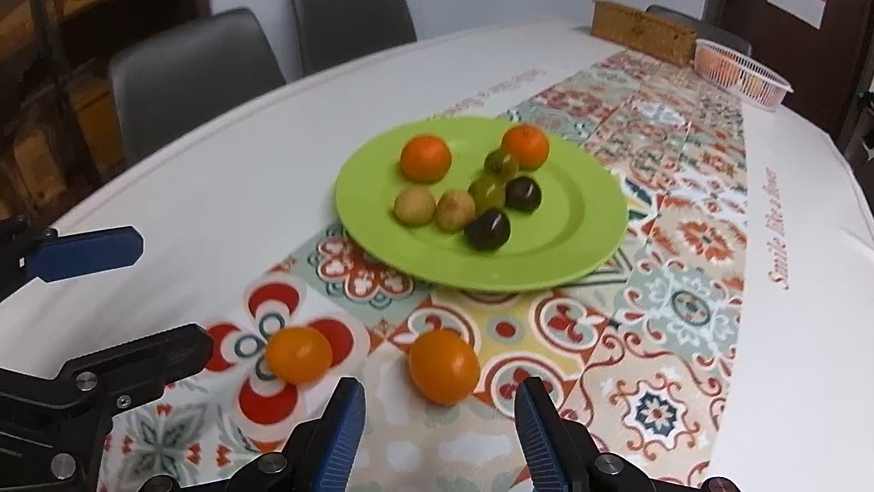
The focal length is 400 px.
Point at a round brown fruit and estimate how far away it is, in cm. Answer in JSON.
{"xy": [457, 210], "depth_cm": 25.9}
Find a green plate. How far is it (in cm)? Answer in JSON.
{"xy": [576, 228], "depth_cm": 27.0}
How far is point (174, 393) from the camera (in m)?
0.187
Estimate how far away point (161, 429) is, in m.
0.171
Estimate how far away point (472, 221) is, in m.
0.253
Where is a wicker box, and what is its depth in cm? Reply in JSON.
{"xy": [667, 40], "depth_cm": 69.3}
